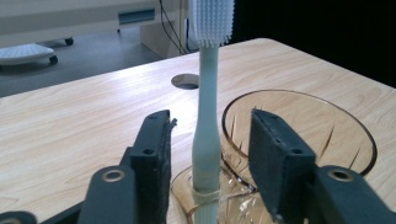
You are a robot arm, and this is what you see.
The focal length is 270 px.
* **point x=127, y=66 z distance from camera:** 179.3 centimeters.
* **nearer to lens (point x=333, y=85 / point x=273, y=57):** Point x=333, y=85.
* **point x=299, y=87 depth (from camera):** 39.4 centimeters.
